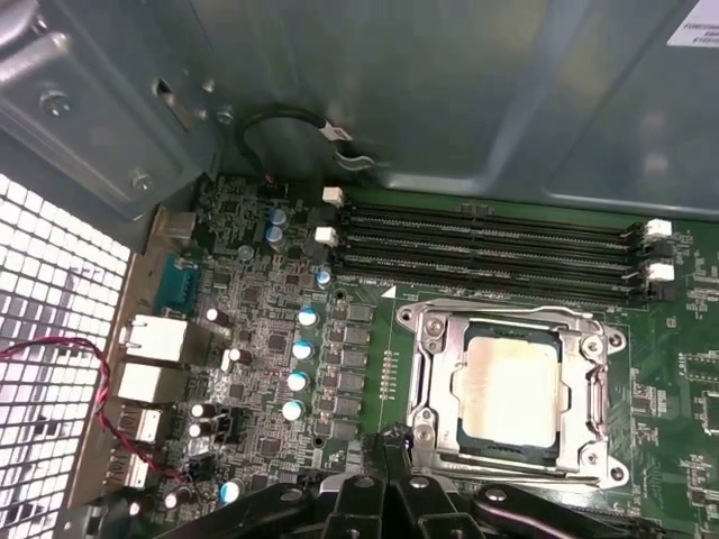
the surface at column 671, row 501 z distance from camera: 182 mm
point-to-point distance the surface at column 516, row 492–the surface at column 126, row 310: 159 mm
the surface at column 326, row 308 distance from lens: 212 mm
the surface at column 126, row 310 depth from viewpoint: 184 mm
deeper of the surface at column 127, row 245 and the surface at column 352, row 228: The surface at column 352, row 228
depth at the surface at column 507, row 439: 184 mm
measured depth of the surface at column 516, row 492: 113 mm
